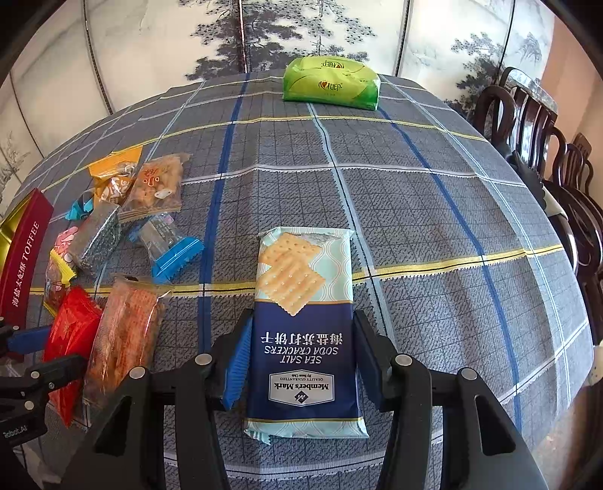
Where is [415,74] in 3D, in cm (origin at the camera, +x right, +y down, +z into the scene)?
(39.5, -63.5, 55.3)

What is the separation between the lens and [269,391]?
9.2 cm

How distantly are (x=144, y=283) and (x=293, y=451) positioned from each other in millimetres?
132

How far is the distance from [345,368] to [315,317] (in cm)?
2.9

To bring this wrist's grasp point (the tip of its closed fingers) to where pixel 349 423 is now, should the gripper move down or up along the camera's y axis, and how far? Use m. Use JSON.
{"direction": "down", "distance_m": 0.041}

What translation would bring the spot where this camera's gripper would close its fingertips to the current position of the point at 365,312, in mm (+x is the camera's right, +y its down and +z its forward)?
(36, -3, 1)

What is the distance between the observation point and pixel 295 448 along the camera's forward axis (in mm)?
89

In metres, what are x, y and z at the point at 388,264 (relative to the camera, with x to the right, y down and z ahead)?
(0.057, 0.006, 0.146)

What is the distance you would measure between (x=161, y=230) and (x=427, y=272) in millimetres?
184

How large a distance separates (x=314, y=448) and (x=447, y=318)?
0.370 ft

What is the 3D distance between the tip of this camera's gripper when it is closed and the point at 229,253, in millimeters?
65

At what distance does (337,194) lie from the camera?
0.586ft

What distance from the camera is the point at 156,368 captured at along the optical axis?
107 millimetres

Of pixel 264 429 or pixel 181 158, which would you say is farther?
pixel 181 158

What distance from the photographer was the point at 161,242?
0.435ft

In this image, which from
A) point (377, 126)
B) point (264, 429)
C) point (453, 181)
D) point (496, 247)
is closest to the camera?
point (264, 429)

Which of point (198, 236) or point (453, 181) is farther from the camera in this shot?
point (453, 181)

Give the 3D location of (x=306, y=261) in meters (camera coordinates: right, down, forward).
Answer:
(0.003, 0.003, 0.128)

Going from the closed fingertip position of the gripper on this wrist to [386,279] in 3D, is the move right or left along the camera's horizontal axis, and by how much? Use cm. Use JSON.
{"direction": "right", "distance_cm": 5.3}

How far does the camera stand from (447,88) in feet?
1.915

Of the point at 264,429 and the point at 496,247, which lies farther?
the point at 496,247

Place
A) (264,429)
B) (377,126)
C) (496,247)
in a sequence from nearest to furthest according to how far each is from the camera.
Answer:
1. (264,429)
2. (496,247)
3. (377,126)

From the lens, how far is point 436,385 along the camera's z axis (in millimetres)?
65

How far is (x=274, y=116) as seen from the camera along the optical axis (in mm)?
254

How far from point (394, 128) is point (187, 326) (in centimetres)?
30.3

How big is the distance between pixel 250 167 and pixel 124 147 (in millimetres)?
241

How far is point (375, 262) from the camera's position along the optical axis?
0.146 meters
